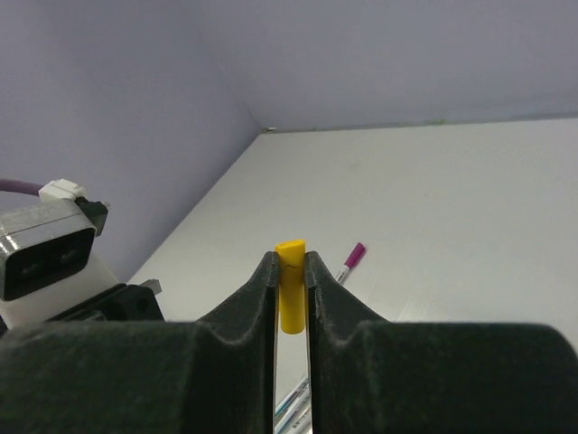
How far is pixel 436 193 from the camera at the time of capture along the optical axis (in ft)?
1.711

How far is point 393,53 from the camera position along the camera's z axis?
60.6cm

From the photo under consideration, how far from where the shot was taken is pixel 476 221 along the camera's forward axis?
1.498 ft

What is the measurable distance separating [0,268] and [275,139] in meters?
0.786

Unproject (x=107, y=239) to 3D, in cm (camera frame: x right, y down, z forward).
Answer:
(-40.6, 3.7, 75.9)

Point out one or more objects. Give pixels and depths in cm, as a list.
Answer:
- yellow cap (291, 298): 14.8 cm
- wall (135, 91): 75.2 cm

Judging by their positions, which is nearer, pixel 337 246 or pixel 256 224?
pixel 337 246

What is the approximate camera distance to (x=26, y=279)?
0.531 ft

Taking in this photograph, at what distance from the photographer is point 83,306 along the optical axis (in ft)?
0.607

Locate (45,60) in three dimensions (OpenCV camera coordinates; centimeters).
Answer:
(-45.2, -29.3, 63.5)

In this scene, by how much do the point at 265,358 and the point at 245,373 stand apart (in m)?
0.027

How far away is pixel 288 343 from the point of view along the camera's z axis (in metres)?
0.466

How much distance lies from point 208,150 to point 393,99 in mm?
468

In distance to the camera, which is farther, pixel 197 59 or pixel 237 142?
pixel 237 142

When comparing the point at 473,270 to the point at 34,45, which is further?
the point at 34,45

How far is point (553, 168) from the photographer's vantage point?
455 millimetres

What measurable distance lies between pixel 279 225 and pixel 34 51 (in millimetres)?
534

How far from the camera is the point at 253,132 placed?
0.989m
